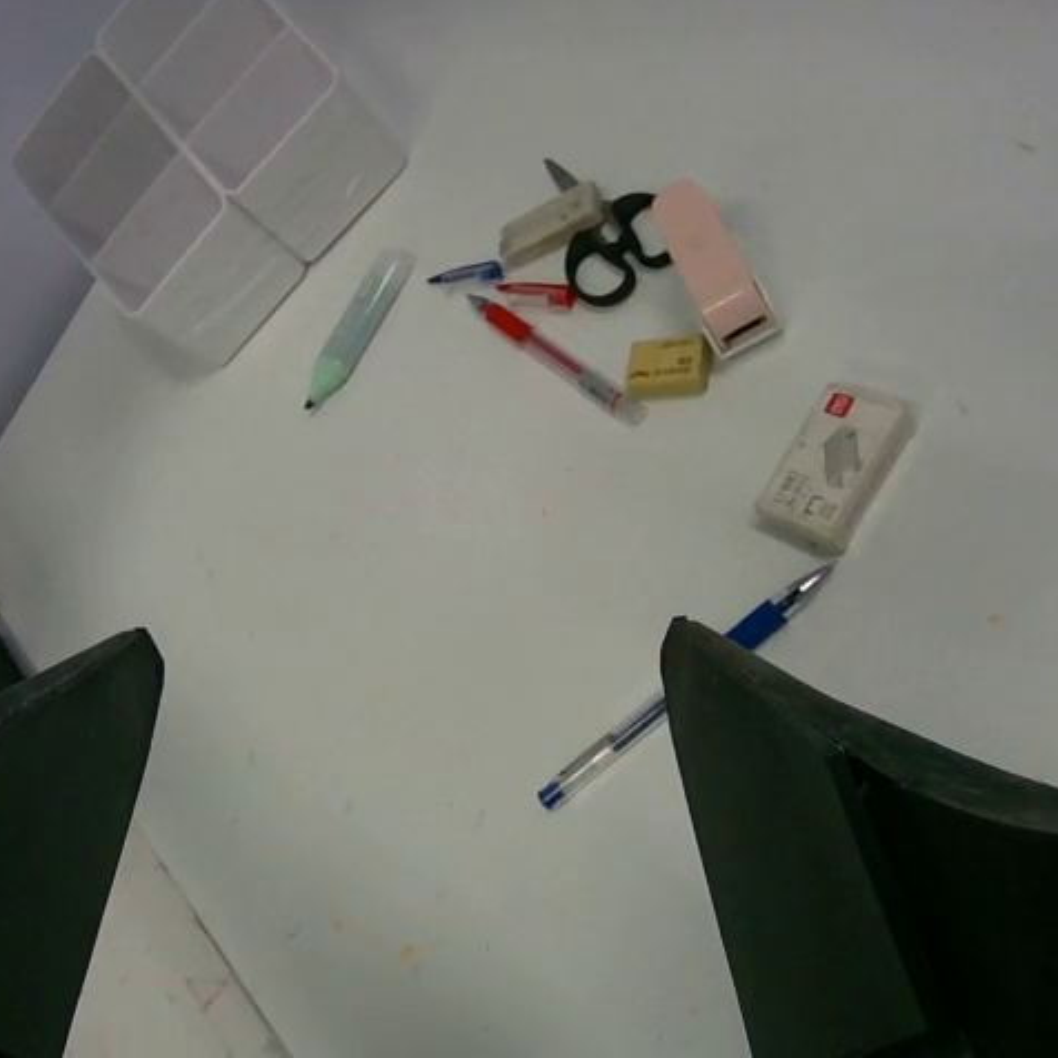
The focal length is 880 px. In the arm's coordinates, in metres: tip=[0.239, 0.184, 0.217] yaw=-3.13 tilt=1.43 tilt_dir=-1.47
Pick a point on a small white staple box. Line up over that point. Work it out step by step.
Small white staple box: pixel (859, 430)
Spot straight below the gripper: (763, 831)
Error right in the picture ~ 0.064 m
Error up in the picture ~ 0.121 m
Picture right, in the arm's axes = (cos(yaw), sin(yaw)) = (cos(-3.13), sin(-3.13)) = (-1.000, -0.012)
Picture up, in the arm's axes = (-sin(yaw), cos(yaw)) = (0.012, -1.000)
Move = error right * picture right + error up * picture up = 0.064 * (-1.000, -0.012) + 0.121 * (0.012, -1.000) = (-0.063, -0.122) m
Target = tip + move = (0.239, 0.184) + (-0.063, -0.122) = (0.176, 0.062) m
Length of the move = sqrt((-0.063)**2 + (-0.122)**2) = 0.137 m
Lined up already (within 0.02 m)? 0.137 >= 0.02, so no
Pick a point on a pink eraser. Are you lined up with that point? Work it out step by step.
Pink eraser: pixel (734, 307)
Spot straight below the gripper: (763, 831)
Error right in the picture ~ 0.037 m, after correcting for the viewing angle (in raw pixels, the point is left of the landing spot)
Error up in the picture ~ 0.181 m
Picture right, in the arm's axes = (cos(yaw), sin(yaw)) = (cos(-3.13), sin(-3.13)) = (-1.000, -0.012)
Picture up, in the arm's axes = (-sin(yaw), cos(yaw)) = (0.012, -1.000)
Move = error right * picture right + error up * picture up = 0.037 * (-1.000, -0.012) + 0.181 * (0.012, -1.000) = (-0.035, -0.181) m
Target = tip + move = (0.239, 0.184) + (-0.035, -0.181) = (0.204, 0.003) m
Length of the move = sqrt((-0.035)**2 + (-0.181)**2) = 0.184 m
Lined up (within 0.02 m)? 0.184 >= 0.02, so no
